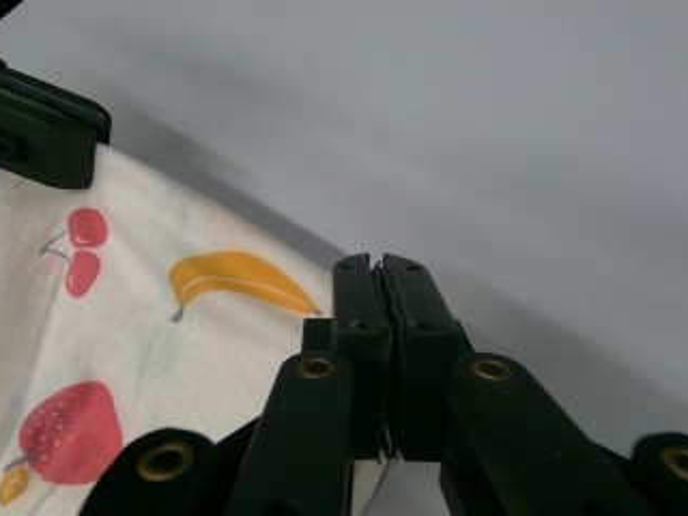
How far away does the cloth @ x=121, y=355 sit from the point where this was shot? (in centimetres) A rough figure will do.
I'd say 15 centimetres.

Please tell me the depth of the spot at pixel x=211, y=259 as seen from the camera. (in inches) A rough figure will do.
Close to 6 inches.

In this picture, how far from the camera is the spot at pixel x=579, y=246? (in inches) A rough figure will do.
Its depth is about 6 inches.

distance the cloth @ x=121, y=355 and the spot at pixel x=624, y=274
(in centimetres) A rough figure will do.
15 centimetres or so.

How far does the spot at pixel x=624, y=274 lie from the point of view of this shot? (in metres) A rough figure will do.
Roughly 0.13 metres from the viewpoint.

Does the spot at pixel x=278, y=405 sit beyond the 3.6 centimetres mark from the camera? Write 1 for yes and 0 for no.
1

